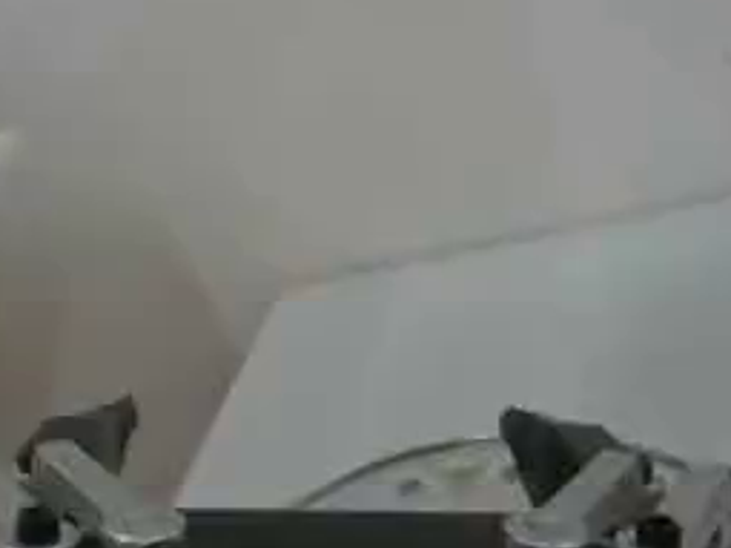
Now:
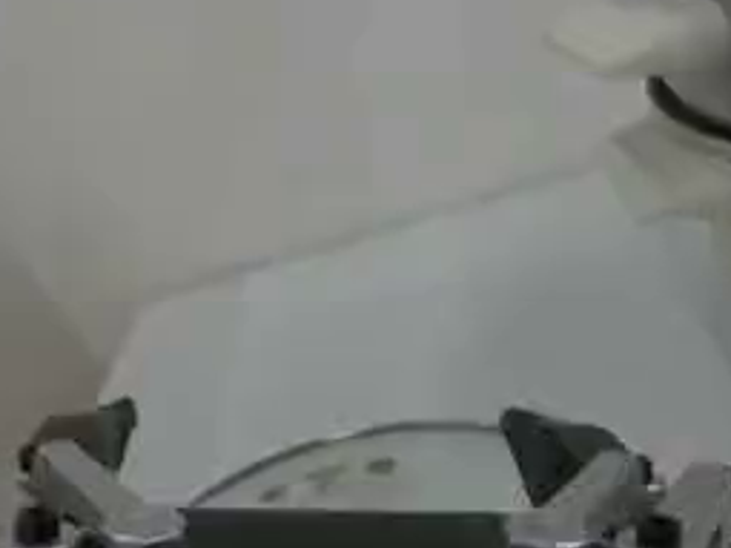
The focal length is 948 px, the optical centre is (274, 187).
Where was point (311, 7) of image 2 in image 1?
[474, 9]
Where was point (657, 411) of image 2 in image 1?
out of view
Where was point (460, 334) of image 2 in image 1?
[604, 350]
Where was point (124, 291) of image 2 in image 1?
[266, 275]
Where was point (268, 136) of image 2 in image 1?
[420, 134]
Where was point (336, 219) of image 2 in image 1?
[482, 223]
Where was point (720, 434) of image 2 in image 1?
out of view
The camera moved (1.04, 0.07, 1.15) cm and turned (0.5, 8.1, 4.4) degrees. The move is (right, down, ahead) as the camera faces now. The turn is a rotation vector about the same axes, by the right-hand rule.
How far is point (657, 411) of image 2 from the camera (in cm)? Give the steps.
In image 1: out of view, so can't triangulate
Estimated depth ≈ 44.3 cm
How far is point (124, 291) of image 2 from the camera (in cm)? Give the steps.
In image 1: (266, 275)
Lens distortion: small
Without the rotation = (266, 275) rotated by (-0.5, -8.1, -4.4) degrees = (138, 290)
Shift in x = 138 − 124 = 14 px
Pixels from centre = 138 − 274 = -136 px
Depth = (focal length × move right − pixels from centre × move ahead) / shift = (948 × 1.04 − (-136) × 1.15) / 14 = (985.92 − (-156.4)) / 14 = 1142.32 / 14 = 81.6 cm
